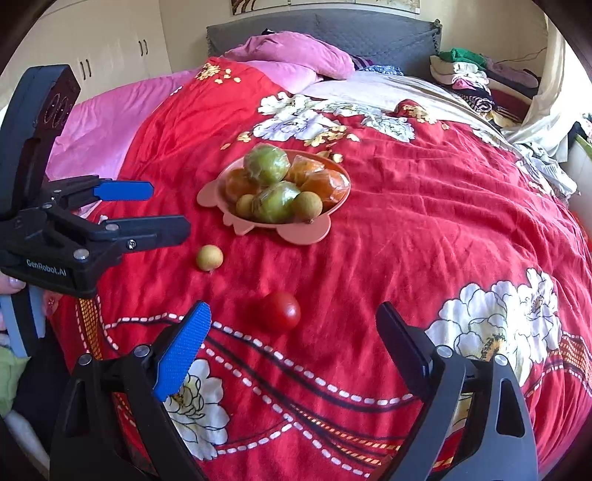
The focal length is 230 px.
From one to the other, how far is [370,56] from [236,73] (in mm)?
1613

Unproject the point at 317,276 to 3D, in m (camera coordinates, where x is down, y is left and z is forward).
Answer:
(0.026, -0.018, 0.171)

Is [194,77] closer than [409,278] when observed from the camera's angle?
No

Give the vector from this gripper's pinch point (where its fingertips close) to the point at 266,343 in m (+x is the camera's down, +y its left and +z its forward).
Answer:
(0.033, 0.019, 0.017)

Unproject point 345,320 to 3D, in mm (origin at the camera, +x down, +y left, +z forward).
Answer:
(53, -36, 146)

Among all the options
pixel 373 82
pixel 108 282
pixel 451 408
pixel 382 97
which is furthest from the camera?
pixel 373 82

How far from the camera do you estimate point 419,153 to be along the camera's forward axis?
272 millimetres

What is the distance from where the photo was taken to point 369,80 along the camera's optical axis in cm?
90.1

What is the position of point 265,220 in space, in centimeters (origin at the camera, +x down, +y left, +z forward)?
(-2.1, 2.5, 20.6)

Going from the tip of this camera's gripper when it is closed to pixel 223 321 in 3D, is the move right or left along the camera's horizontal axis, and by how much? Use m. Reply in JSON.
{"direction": "left", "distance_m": 0.054}

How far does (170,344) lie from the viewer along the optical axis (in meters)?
0.072

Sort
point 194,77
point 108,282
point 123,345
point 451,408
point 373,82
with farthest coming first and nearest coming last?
point 373,82 → point 194,77 → point 108,282 → point 123,345 → point 451,408

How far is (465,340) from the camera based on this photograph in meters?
0.113

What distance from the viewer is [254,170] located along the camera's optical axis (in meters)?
0.209

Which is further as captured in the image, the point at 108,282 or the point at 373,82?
the point at 373,82

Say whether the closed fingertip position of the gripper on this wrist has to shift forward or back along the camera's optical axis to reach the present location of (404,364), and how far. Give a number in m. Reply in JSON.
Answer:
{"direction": "back", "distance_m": 0.056}

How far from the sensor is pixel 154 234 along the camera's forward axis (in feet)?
0.337

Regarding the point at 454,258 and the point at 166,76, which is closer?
the point at 454,258

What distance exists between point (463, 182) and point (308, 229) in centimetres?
22.5

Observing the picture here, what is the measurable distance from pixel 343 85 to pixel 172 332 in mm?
994

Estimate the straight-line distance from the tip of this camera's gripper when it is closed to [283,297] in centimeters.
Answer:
2.6

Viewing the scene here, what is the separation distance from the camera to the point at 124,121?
0.317 meters

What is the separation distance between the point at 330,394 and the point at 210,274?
0.136 meters

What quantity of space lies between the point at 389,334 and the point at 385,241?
104mm

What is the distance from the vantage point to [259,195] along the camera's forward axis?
0.681ft

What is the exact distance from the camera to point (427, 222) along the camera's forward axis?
191mm

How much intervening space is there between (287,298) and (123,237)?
0.110 m
